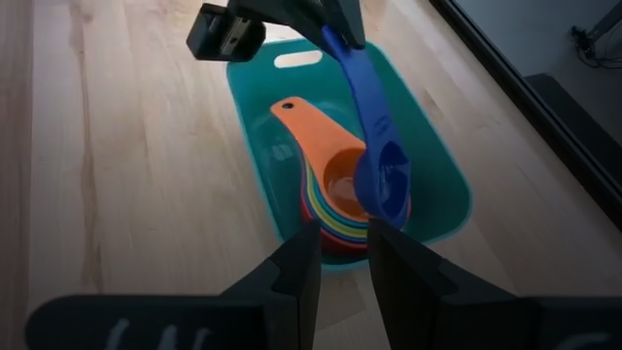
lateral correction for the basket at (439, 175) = right
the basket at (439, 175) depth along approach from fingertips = 140mm
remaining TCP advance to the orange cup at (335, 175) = 122mm
